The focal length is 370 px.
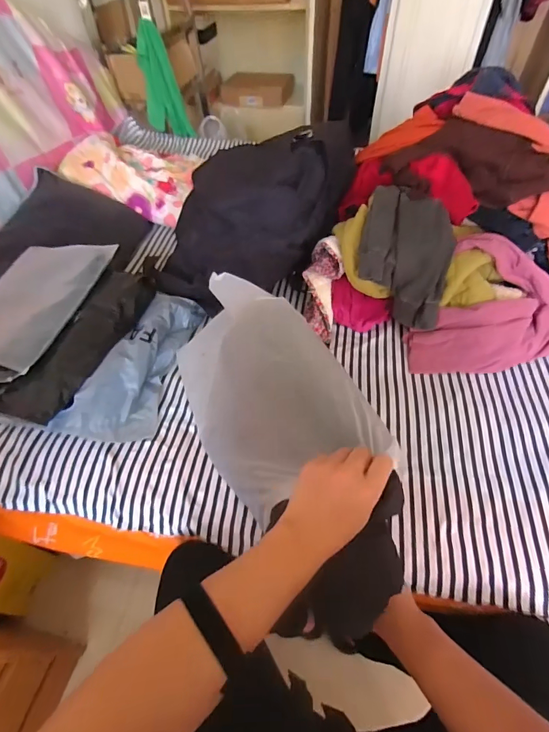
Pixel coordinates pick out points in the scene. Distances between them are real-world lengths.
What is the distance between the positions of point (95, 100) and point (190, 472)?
1.403 m

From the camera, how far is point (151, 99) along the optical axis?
144.8 cm

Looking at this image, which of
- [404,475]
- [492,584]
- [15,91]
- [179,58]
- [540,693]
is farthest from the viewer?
[179,58]

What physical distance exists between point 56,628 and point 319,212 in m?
1.216

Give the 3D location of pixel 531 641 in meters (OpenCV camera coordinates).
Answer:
(0.367, 0.394, 0.522)

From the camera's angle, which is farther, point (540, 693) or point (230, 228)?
point (230, 228)

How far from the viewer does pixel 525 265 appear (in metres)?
0.776

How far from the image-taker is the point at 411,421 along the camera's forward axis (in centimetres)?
74.5

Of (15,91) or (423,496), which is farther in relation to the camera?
(15,91)

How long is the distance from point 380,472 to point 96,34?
1833 mm

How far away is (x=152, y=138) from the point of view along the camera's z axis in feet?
5.019

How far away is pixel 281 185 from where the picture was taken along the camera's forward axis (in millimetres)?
820

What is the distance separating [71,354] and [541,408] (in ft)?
3.160

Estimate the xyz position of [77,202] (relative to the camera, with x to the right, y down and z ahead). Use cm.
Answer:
(-61.5, -51.1, 114.5)

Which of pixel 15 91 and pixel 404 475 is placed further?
pixel 15 91

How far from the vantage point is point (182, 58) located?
5.427 feet

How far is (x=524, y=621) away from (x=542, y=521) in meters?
0.161

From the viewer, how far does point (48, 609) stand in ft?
3.039

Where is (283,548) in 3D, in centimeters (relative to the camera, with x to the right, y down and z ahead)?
(0.9, 17.9, 35.8)

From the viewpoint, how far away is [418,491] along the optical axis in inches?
25.83

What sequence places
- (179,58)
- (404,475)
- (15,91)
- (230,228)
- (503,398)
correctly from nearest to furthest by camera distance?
(404,475) → (503,398) → (230,228) → (15,91) → (179,58)

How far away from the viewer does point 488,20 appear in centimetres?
146.9

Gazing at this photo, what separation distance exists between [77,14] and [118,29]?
8.85 inches
